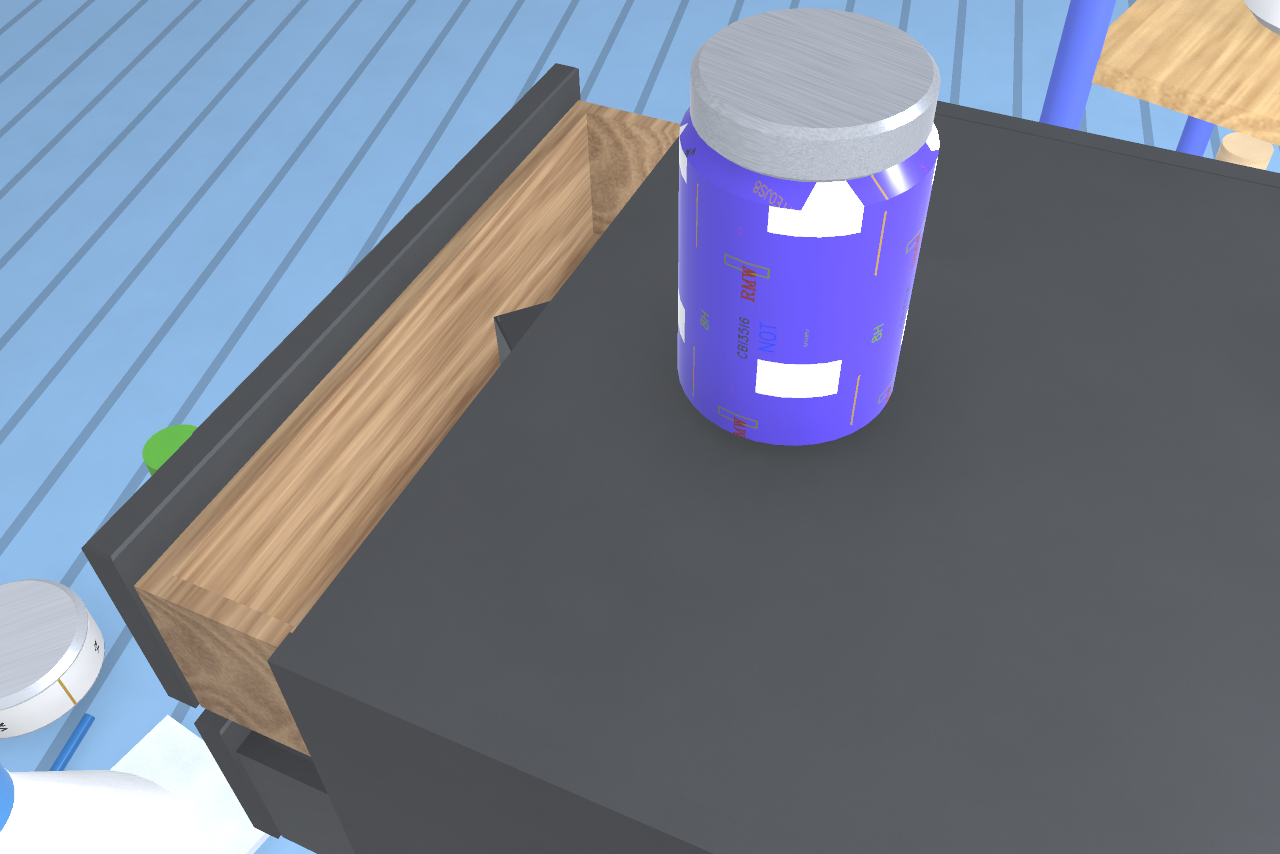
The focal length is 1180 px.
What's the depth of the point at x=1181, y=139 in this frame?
84.5 cm

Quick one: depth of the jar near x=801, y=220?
28.7 cm

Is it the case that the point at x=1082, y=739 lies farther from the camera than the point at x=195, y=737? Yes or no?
no

